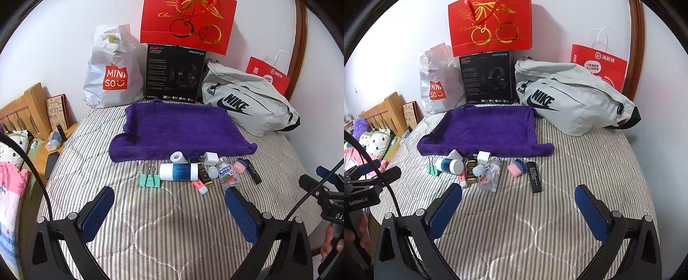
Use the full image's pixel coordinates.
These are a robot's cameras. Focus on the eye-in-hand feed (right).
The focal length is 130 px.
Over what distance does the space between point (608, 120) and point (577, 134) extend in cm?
11.1

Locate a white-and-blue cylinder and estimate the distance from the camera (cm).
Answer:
(450, 166), 27.0 cm

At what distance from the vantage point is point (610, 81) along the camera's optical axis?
384 millimetres

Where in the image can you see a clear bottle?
[490, 174]

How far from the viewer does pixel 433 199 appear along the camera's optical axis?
0.251m

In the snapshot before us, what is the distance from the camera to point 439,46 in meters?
0.340

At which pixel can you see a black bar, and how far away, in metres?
(533, 177), 0.287 metres

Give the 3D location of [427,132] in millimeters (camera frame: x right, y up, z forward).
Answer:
(-371, 57, 440)

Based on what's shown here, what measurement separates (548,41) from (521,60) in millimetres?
149

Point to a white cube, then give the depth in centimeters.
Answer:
(483,156), 31.3 centimeters

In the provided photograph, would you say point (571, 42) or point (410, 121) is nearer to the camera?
point (571, 42)

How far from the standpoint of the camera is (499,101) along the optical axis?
54.3cm

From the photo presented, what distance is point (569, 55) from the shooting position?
435 millimetres

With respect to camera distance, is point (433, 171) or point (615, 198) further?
point (433, 171)

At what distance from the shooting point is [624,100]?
27.8cm

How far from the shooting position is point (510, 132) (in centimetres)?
40.6

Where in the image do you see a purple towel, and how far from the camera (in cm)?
(483,129), 42.1 cm

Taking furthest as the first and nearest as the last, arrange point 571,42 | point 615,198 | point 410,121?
point 410,121, point 571,42, point 615,198

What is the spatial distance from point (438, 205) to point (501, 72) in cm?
49.8

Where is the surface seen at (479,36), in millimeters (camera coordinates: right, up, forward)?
(-142, 396, 337)

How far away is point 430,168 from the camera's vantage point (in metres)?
0.300

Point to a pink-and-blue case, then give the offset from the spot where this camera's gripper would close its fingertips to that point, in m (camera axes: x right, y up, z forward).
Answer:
(516, 168), offset (-0.007, -0.014, 0.168)

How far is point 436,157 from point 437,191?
0.122 metres
